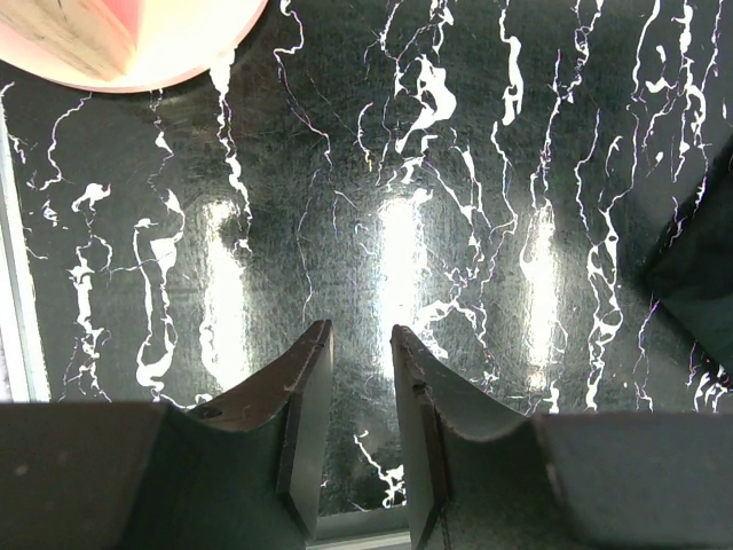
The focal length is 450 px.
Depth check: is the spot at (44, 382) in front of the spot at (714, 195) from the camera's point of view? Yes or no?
Yes.
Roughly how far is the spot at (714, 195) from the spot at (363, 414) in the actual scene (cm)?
Around 30.5 centimetres.
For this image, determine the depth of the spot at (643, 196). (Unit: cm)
Around 31.9 centimetres.
